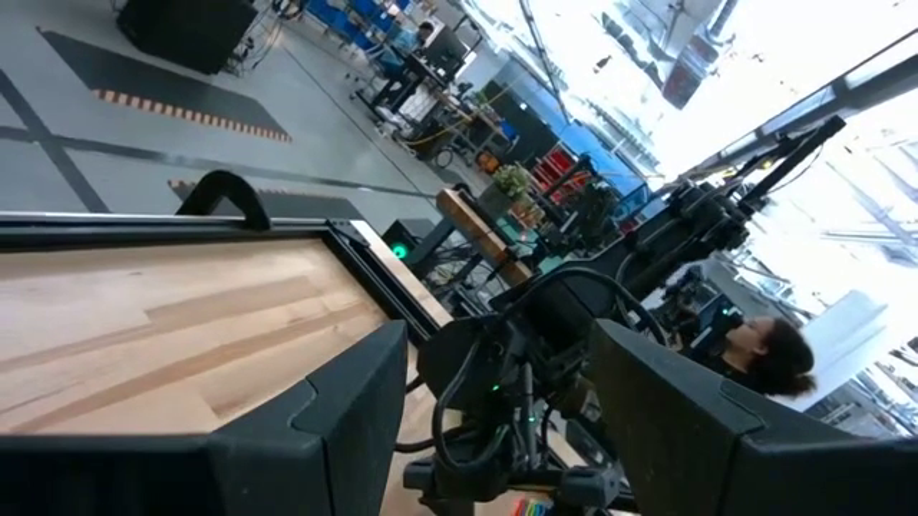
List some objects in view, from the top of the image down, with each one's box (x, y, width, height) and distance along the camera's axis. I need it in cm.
blue storage bin: [330, 11, 30, 31], 541.2 cm
office chair: [344, 26, 56, 66], 538.7 cm
computer monitor: [425, 27, 43, 53], 521.3 cm
black floor mat: [40, 30, 247, 105], 232.0 cm
potted plant: [478, 163, 53, 56], 192.4 cm
black floor mat: [169, 182, 195, 37], 262.9 cm
black box: [382, 219, 53, 39], 228.6 cm

